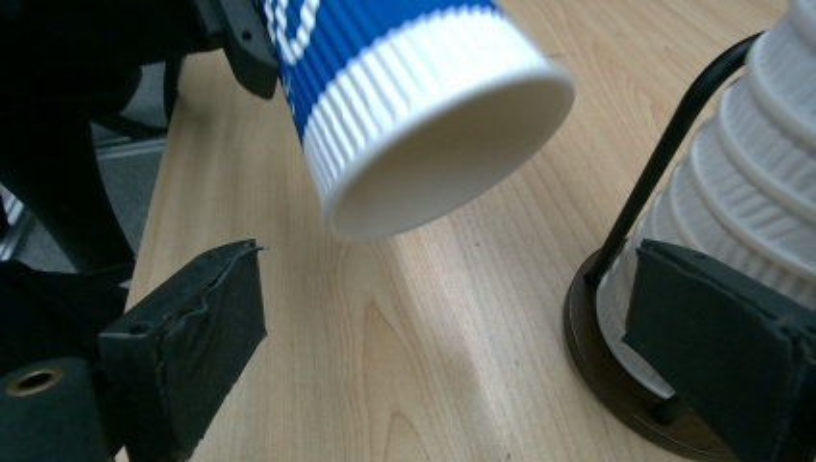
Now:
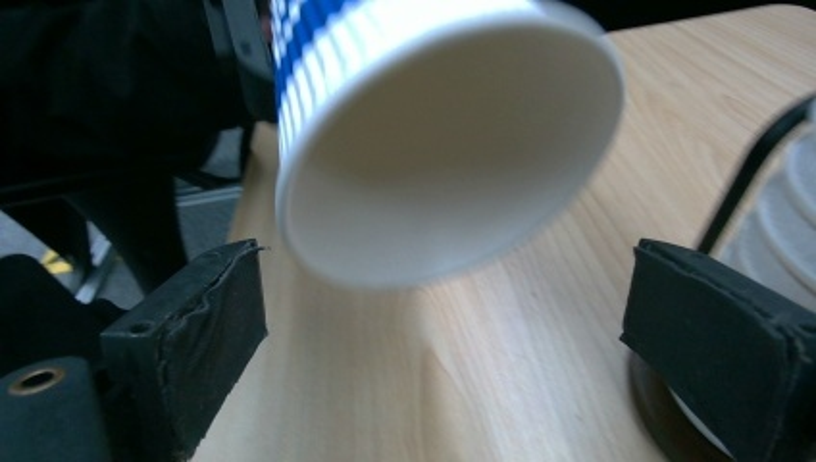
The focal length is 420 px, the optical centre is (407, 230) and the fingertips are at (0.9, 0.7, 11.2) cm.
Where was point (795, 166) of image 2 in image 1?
[726, 111]
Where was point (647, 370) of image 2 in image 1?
[582, 315]
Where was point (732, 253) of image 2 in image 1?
[664, 200]
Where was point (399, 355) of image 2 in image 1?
[340, 308]
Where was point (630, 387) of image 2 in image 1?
[564, 331]
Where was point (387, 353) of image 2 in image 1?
[328, 307]
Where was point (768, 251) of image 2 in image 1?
[697, 196]
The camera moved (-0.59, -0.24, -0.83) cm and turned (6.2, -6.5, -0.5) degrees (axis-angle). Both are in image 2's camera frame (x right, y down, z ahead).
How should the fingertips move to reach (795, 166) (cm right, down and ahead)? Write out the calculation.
In image 1: (726, 111)
Lens distortion: small, but the point shifts too little to triangulate reliably
Depth by eye ≈ 11.5 cm
Right of the camera ≈ 10.8 cm
Down from the camera ≈ -1.8 cm
Offset = (right, down, depth) − fingertips = (10.8, -1.8, 11.5) − (0.9, 0.7, 11.2) = (9.9, -2.5, 0.3) cm
Between the fingers? no
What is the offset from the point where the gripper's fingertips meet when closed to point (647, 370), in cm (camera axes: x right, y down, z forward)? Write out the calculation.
In image 1: (582, 315)
Lens distortion: small
Corrected for the turn = (582, 315) rotated by (-6.2, 6.5, 0.5) degrees = (646, 372)
Parallax in y = 372 − 370 = 2 px, too small to triangulate
Depth by eye ≈ 18.6 cm
Right of the camera ≈ 10.8 cm
Down from the camera ≈ 6.3 cm
Offset = (right, down, depth) − fingertips = (10.8, 6.3, 18.6) − (0.9, 0.7, 11.2) = (9.9, 5.6, 7.4) cm
Between the fingers? no
